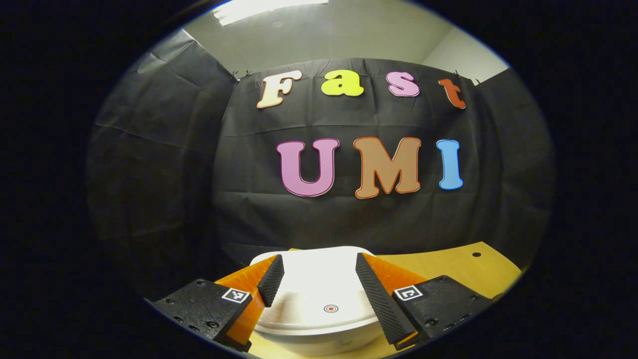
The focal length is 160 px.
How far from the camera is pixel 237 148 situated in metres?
0.787

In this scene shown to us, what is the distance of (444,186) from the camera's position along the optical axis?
1.913 ft

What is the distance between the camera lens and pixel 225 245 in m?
0.754

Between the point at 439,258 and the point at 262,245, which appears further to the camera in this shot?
the point at 262,245

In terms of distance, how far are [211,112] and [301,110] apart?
0.527 meters

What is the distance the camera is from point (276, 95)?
741mm

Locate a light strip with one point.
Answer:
(264,7)

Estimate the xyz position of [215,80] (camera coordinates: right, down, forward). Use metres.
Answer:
(-0.613, -0.681, 0.582)

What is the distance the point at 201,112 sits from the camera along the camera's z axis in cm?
57.0

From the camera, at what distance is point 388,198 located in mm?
653

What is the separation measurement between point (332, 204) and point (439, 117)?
74.4cm

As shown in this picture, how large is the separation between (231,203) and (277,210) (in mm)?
275

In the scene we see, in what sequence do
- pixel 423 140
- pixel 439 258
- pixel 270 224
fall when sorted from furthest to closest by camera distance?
pixel 270 224 → pixel 423 140 → pixel 439 258

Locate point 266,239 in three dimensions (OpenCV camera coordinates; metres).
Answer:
(-0.285, 0.353, 0.764)

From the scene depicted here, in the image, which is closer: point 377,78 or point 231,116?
point 377,78

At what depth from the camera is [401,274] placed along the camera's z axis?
8.7cm

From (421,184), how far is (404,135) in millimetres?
269

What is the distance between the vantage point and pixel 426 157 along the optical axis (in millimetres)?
602
